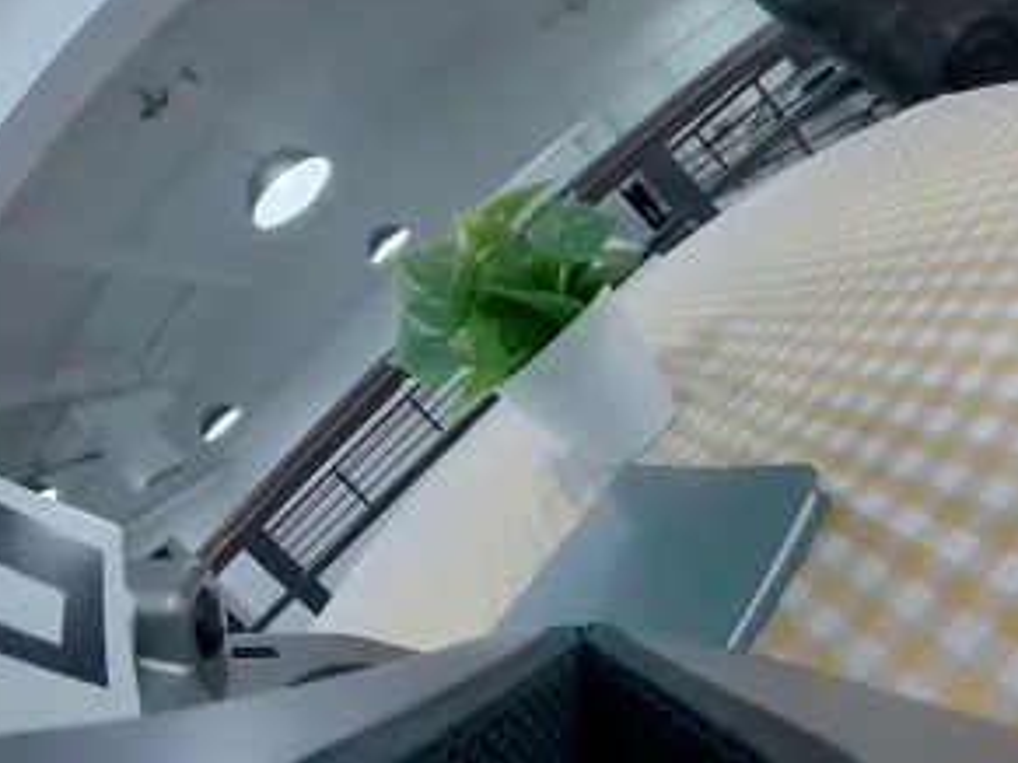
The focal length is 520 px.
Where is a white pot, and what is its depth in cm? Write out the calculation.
Location: (592, 390)
Endpoints: (552, 436), (648, 349)
Span in pixels = √((648 - 552)² + (436 - 349)²) = 130 px
Physical span ≈ 8.2 cm
Depth = focal length × physical span / span in pixels = 520 × 8.2 / 130 = 32.8 cm
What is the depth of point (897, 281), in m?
0.261
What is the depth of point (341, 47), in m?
3.234
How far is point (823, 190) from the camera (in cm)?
50.0
